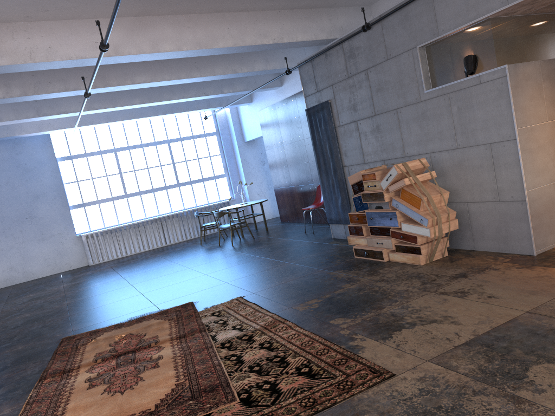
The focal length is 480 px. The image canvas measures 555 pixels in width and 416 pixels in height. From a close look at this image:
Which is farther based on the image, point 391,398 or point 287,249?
point 287,249

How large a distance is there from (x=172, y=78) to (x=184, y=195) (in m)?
6.20

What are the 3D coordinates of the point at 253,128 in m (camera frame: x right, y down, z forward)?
(-1.29, -2.62, 13.91)

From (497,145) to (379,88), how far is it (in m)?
2.18

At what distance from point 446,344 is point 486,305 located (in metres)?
0.83

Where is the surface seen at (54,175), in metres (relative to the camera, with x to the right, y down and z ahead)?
(-6.45, -1.15, 12.71)

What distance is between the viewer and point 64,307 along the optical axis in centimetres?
809

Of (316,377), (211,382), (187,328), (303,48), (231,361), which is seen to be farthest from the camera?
(303,48)

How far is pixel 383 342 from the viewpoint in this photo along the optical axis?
12.9 ft

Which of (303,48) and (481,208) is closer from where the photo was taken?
(481,208)

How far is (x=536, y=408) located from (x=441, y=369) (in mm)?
726

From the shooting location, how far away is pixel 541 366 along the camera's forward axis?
3.05 m

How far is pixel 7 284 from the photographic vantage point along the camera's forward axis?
12.2m

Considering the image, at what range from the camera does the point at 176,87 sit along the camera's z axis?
10625 mm

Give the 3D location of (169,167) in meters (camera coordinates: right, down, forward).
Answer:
(-3.81, -1.51, 14.20)

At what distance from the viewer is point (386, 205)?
6458 mm

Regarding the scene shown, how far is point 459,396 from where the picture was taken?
2913 mm

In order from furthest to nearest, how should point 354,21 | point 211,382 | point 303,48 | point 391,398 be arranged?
point 303,48 > point 354,21 > point 211,382 > point 391,398

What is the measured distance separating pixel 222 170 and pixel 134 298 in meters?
7.81

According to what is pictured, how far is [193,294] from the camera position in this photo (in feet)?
23.0

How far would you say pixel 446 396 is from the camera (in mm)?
2942

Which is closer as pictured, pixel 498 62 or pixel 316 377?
pixel 316 377

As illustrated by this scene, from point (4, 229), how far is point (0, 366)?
795 centimetres
